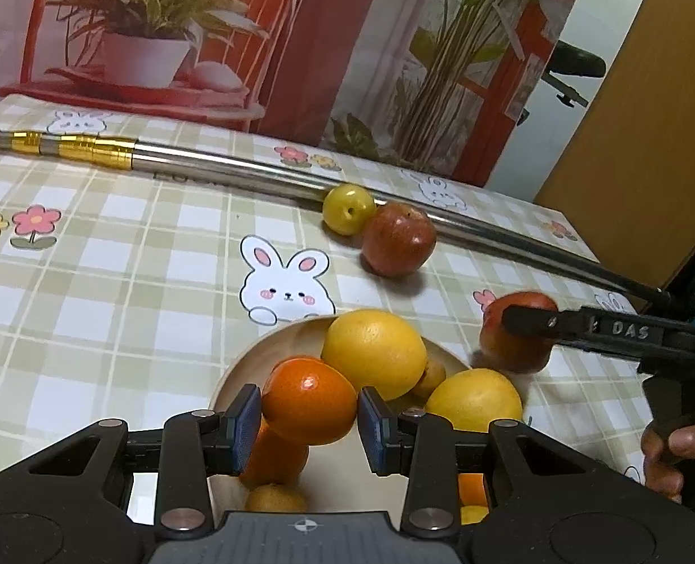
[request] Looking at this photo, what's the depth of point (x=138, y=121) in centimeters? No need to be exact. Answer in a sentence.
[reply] As far as I can tell, point (x=138, y=121) is 43 centimeters from the camera.
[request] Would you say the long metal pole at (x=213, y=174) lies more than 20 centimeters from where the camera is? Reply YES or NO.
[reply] YES
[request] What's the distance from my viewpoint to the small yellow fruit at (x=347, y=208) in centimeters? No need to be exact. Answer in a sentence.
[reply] The small yellow fruit at (x=347, y=208) sits 37 centimeters from the camera.
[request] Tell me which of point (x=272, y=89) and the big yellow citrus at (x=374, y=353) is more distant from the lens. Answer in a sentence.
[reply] Out of point (x=272, y=89) and the big yellow citrus at (x=374, y=353), the one further from the camera is point (x=272, y=89).
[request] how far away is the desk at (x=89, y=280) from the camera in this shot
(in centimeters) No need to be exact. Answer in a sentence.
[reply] As far as I can tell, the desk at (x=89, y=280) is 25 centimeters from the camera.
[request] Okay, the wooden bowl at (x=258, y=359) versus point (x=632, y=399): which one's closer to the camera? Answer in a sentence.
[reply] The wooden bowl at (x=258, y=359) and point (x=632, y=399) differ in depth, and the closer of them is the wooden bowl at (x=258, y=359).
